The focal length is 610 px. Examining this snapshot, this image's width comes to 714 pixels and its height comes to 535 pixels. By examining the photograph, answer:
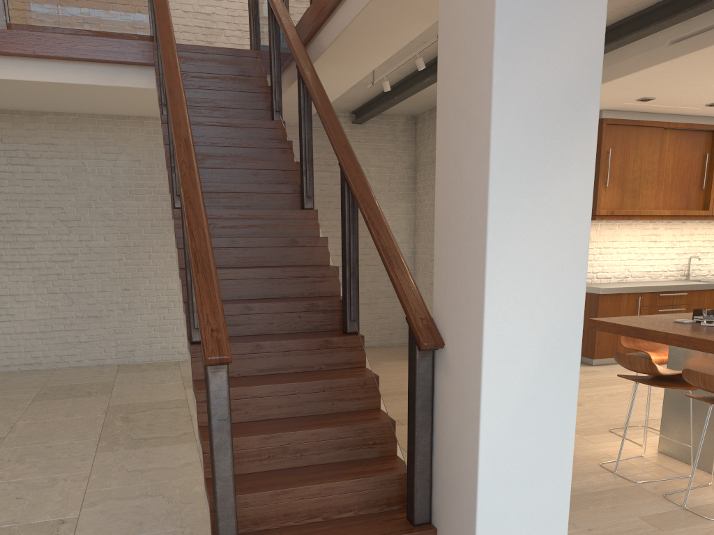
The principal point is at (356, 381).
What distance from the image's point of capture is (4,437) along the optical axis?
471 cm

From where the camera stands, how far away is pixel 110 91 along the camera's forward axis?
19.0 feet

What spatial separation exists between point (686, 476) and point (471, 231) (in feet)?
8.18

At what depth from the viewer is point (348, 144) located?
354cm

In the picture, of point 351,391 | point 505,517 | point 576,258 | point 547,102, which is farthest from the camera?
point 351,391

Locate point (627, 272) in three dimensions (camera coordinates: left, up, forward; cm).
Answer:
(-339, 137, 763)

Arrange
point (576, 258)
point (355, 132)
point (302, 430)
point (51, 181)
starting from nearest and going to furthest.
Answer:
1. point (576, 258)
2. point (302, 430)
3. point (51, 181)
4. point (355, 132)

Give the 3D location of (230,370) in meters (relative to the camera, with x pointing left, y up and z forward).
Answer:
(0.70, 0.05, 3.36)

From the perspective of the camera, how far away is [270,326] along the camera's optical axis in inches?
143

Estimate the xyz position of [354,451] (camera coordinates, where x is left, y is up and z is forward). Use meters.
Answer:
(0.01, -0.36, 3.15)

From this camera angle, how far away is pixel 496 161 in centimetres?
214

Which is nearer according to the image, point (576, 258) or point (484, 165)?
point (484, 165)

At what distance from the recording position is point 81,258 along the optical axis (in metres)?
7.06

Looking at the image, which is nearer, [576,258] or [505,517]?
[576,258]

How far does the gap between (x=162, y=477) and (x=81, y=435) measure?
4.13ft

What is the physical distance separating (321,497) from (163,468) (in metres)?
1.61

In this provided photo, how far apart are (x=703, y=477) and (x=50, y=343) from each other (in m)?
6.76

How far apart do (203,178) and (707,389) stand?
3606mm

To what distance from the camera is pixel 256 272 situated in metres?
3.79

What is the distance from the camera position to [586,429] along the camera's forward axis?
4766 mm

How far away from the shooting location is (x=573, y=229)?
230cm

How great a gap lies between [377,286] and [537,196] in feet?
3.59

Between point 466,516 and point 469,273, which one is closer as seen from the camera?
point 469,273
